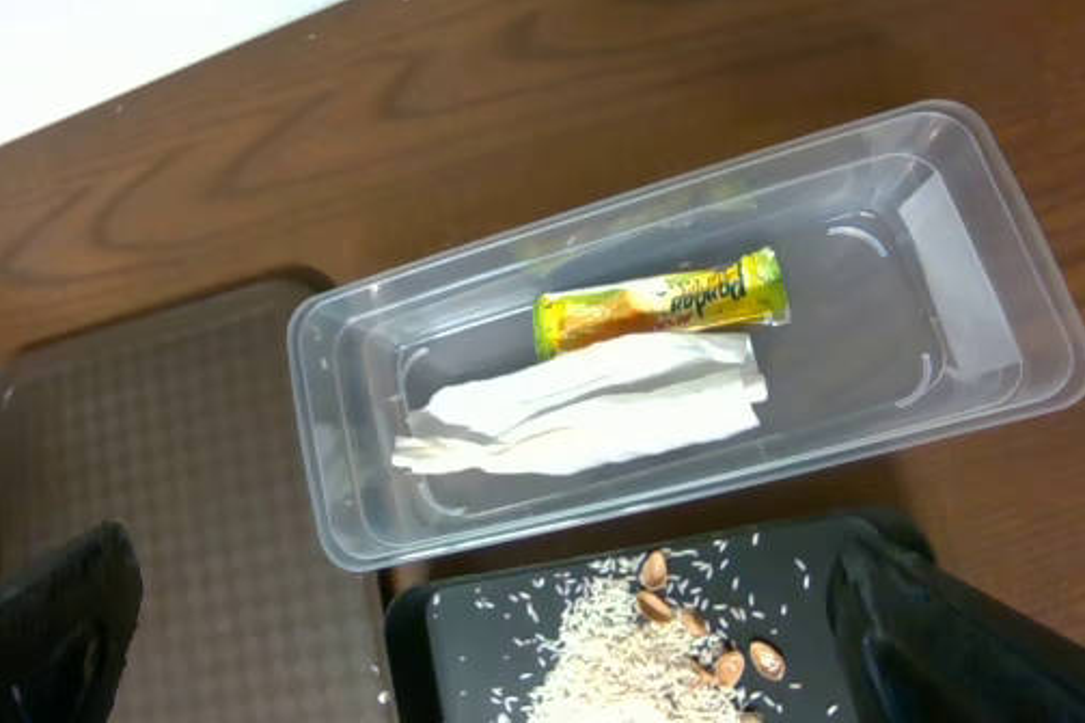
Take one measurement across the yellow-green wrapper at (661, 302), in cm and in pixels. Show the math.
Physical size ≈ 13.0 cm
Opposite edges: (533, 322), (781, 284)
Size in pixels = √((781 - 533)² + (322 - 284)²) = 251 px
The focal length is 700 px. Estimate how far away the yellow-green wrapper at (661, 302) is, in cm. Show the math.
Depth = focal length · physical size / size in pixels = 700 · 13.0 / 251 = 36.3 cm
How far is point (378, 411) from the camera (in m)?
0.414
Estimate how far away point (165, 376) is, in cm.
47.8
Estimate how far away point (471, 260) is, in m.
0.362
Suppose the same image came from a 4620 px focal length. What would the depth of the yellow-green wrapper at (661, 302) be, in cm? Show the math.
Depth = focal length · physical size / size in pixels = 4620 · 13.0 / 251 = 239.3 cm
